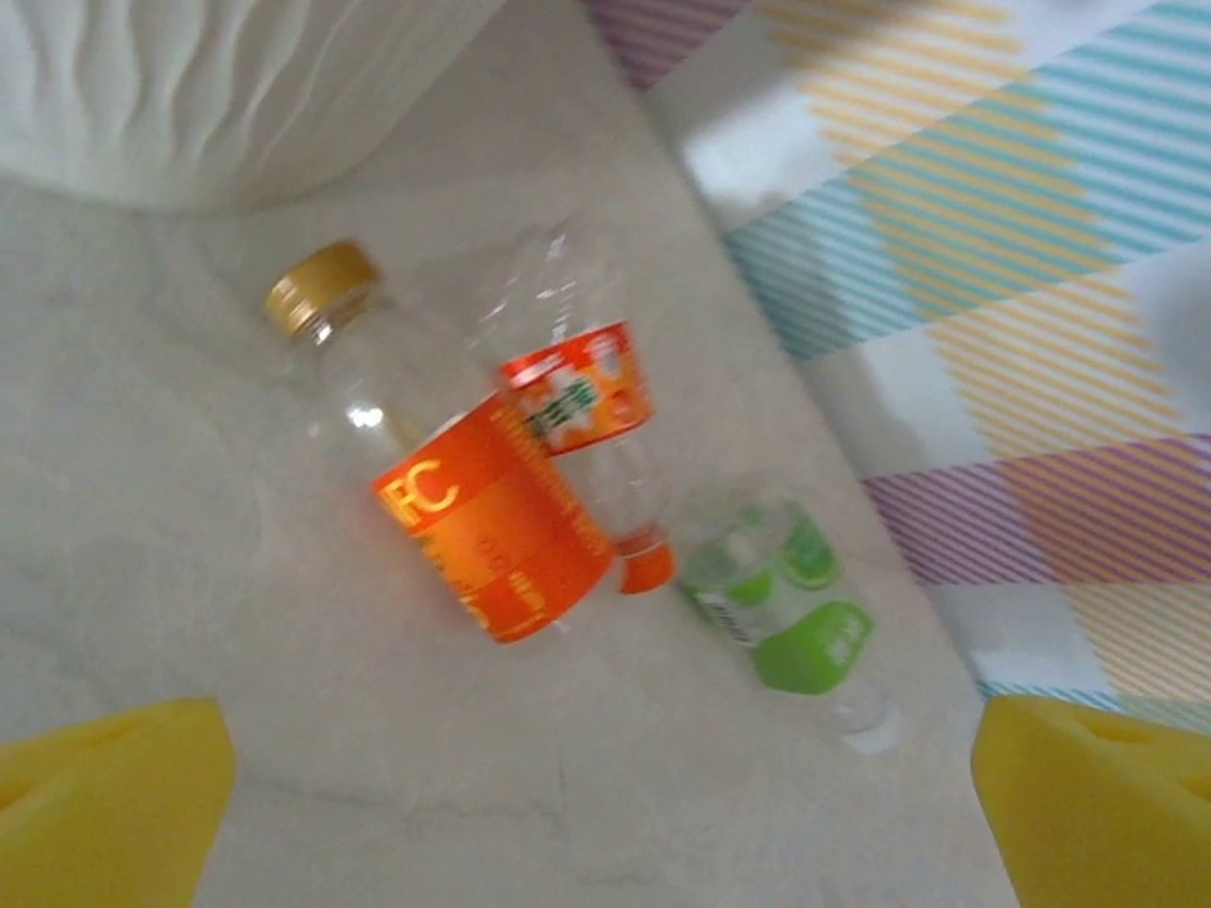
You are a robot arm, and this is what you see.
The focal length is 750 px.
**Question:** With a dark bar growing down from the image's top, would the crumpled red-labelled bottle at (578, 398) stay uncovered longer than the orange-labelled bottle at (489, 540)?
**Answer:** no

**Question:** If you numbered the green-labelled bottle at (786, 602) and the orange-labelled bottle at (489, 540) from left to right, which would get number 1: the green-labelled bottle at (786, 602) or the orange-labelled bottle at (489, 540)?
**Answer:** the orange-labelled bottle

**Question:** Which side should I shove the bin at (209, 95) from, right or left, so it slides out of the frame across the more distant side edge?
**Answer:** left

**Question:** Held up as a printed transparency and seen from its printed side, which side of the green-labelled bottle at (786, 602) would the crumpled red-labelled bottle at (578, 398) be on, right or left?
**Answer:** left

